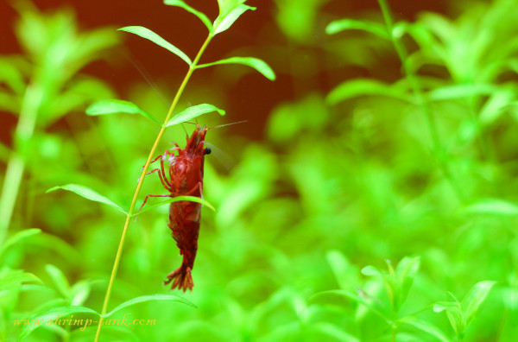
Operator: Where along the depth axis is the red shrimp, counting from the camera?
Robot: Roughly 0.102 meters.
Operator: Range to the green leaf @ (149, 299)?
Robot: Roughly 0.096 meters.
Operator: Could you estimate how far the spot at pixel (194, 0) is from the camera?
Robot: Roughly 0.122 meters.
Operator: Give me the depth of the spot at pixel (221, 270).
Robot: Roughly 0.146 meters.
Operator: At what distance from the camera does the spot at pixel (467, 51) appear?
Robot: Roughly 0.149 meters.
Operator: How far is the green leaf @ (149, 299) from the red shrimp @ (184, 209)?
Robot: Roughly 0.014 meters.
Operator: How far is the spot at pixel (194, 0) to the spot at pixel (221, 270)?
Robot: Roughly 0.056 meters.
